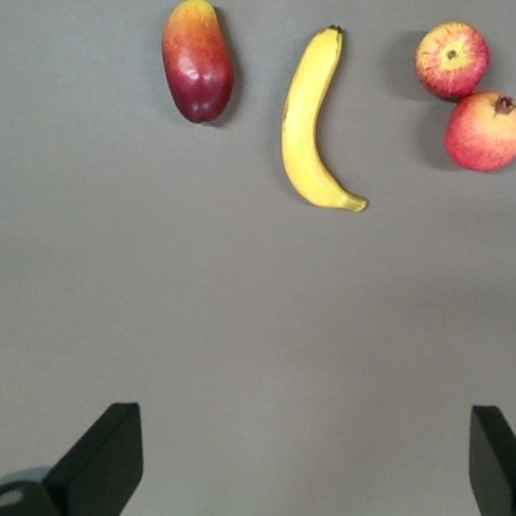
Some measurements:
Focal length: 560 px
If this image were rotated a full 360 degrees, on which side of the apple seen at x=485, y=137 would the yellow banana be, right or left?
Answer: left
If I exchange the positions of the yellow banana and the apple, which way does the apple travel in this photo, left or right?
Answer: left
